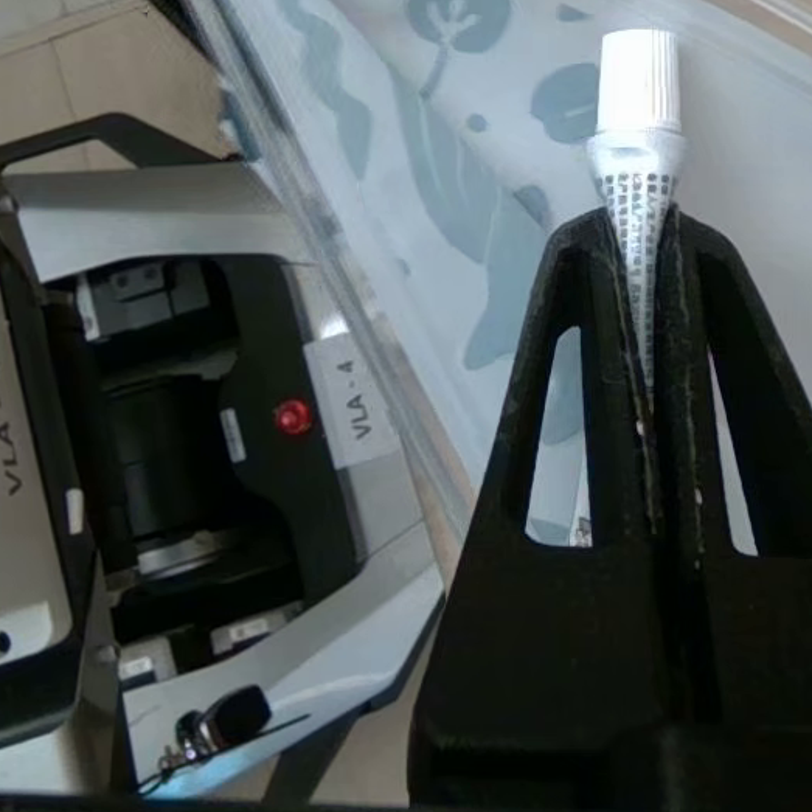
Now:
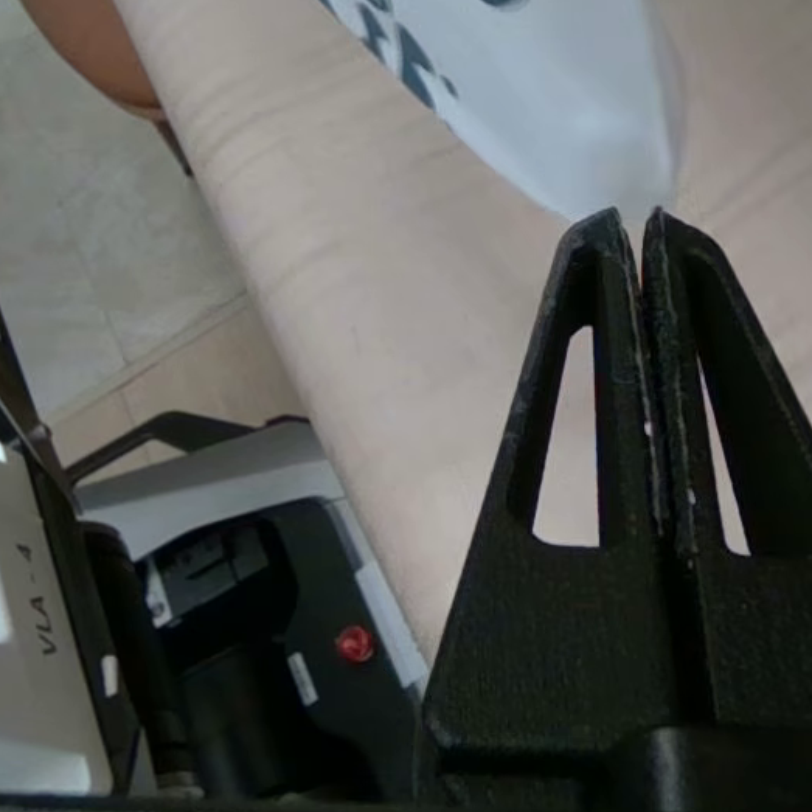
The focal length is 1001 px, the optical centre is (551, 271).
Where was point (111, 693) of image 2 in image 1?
[75, 531]
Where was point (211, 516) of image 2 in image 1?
[156, 248]
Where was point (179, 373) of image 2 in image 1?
[123, 39]
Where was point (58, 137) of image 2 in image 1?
out of view
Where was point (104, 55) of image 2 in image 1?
out of view
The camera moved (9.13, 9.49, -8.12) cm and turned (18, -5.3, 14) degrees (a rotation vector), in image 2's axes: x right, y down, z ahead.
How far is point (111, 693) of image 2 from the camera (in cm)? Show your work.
Match in image 1: (75, 531)
Lens distortion: small
With the camera's turn undone = (75, 531) rotated by (-18, 5.3, -14) degrees = (243, 1006)
Parallax in y = 1006 - 693 = 313 px
Pixels from centre = 1006 - 271 = 735 px
Depth = (focal length * move down - pixels from centre * move ahead) / parallax = (1001 * 9.49 - 735 * (-8.12)) / 313 = (9499.49 - (-5968.2)) / 313 = 15467.69 / 313 = 49.4 cm
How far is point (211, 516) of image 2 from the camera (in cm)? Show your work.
Match in image 1: (156, 248)
Lens distortion: small
With the camera's turn undone = (156, 248) rotated by (-18, 5.3, -14) degrees = (285, 654)
Parallax in y = 654 - 516 = 138 px
Pixels from centre = 654 - 271 = 383 px
Depth = (focal length * move down - pixels from centre * move ahead) / parallax = (1001 * 9.49 - 383 * (-8.12)) / 138 = (9499.49 - (-3109.96)) / 138 = 12609.45 / 138 = 91.4 cm
